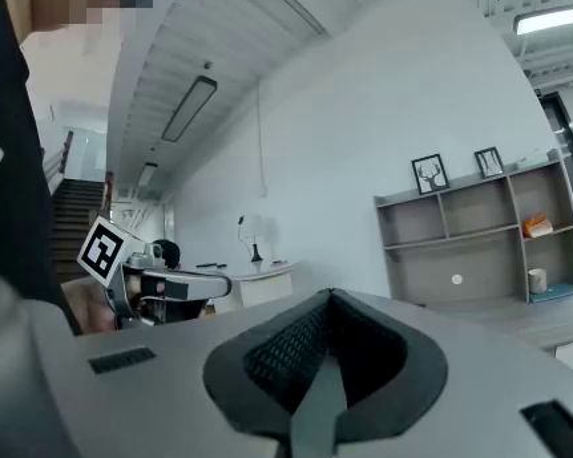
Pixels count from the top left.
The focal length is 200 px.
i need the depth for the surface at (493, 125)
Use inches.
21.3
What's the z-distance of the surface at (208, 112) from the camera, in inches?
90.7
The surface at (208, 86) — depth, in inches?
58.6
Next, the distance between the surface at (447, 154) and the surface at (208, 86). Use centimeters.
189.7
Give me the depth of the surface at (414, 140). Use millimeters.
848
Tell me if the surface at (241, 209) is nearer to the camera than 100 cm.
No.
